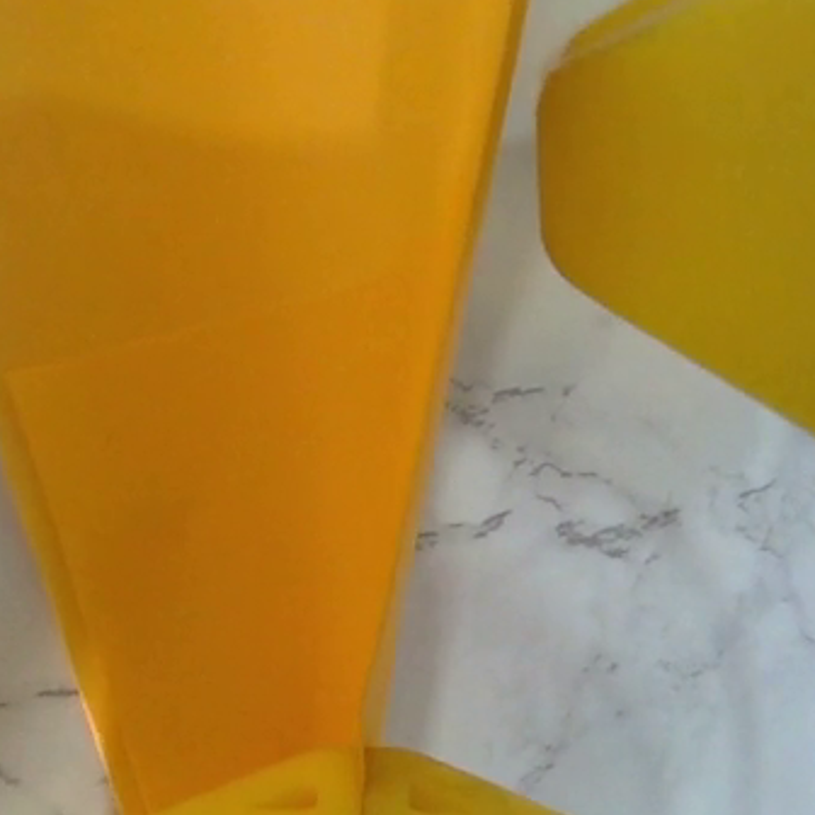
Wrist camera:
Question: How would the gripper need to translate, in its own coordinates, for its tips to touch the thin creased orange-yellow paper wedge @ column 221, row 340 in cm?
Answer: Left 1.4 cm; up 4.1 cm; forward 2.0 cm.

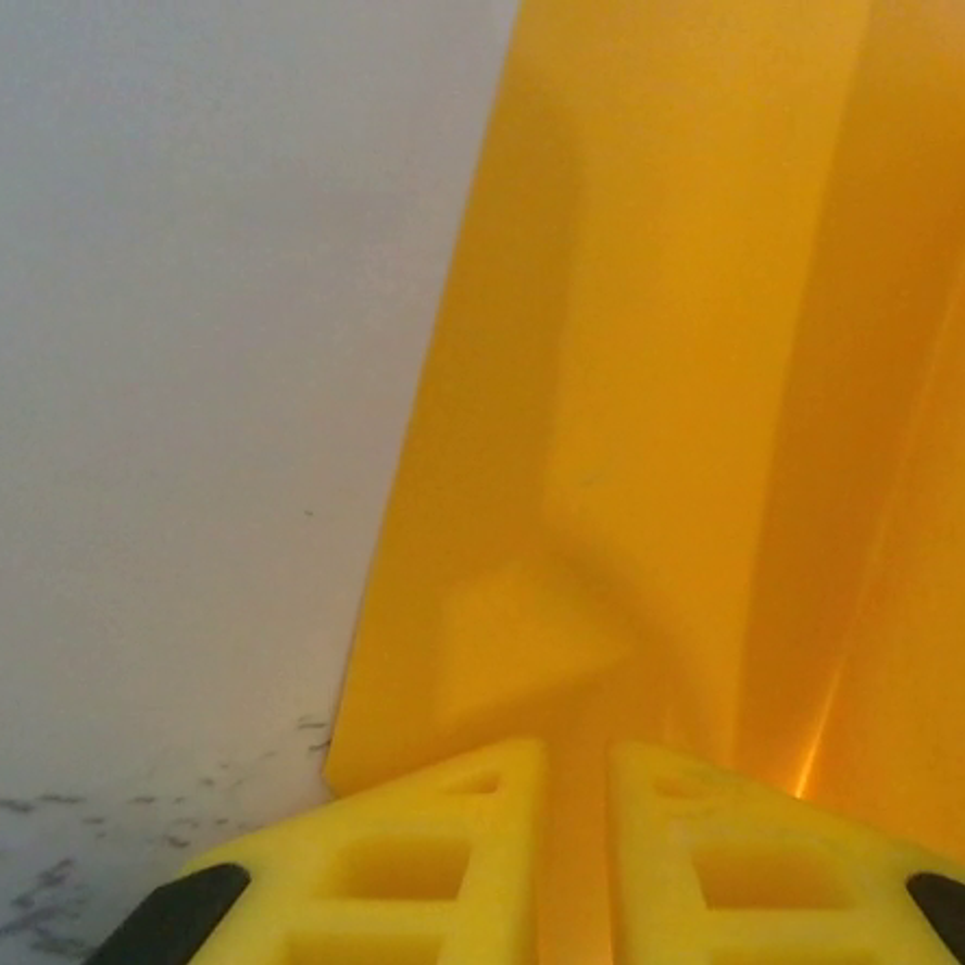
Question: How would the gripper need to translate, in its own coordinates, for its tips to touch the paper @ column 748, row 392 in cm?
Answer: Right 1.9 cm; up 3.8 cm; forward 2.3 cm.

